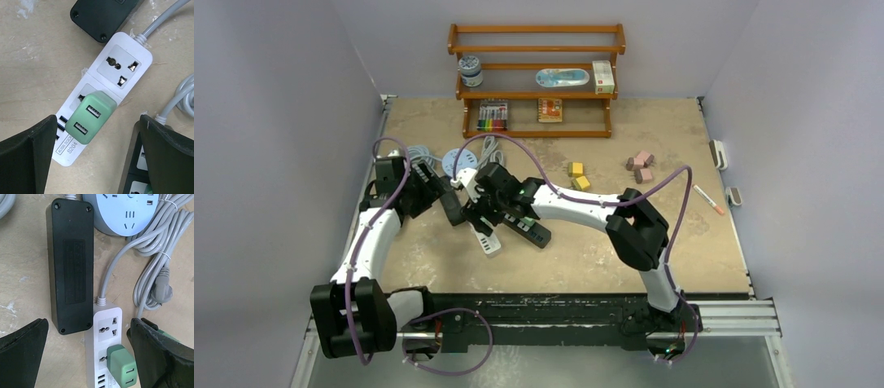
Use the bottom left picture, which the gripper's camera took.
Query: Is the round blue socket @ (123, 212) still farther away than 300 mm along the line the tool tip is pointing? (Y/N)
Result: N
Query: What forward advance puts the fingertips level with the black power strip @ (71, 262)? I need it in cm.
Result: 8.0 cm ahead.
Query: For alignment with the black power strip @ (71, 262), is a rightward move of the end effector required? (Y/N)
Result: N
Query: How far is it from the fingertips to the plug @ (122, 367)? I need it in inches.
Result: roughly 4.4 in
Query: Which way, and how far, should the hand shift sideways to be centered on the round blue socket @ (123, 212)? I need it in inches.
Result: About 1.6 in right.
